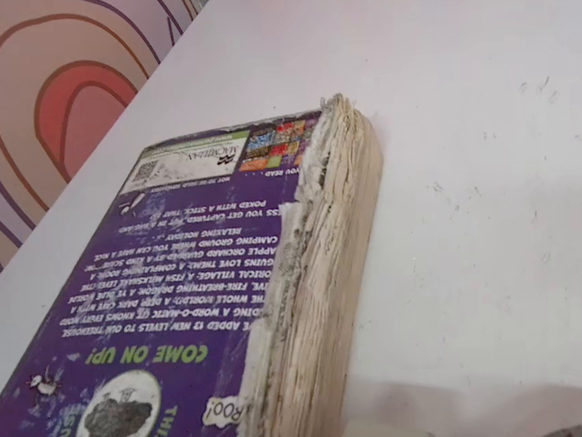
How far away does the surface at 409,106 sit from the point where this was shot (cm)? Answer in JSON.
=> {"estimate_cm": 25.1}
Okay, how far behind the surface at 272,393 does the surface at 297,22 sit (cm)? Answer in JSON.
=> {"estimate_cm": 21.7}
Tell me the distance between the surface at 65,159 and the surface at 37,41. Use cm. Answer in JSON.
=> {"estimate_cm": 7.3}
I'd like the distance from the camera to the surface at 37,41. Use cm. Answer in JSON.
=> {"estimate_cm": 35.9}
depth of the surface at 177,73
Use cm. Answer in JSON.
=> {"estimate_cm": 36.4}
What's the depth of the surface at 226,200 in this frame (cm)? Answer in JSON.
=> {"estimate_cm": 21.0}
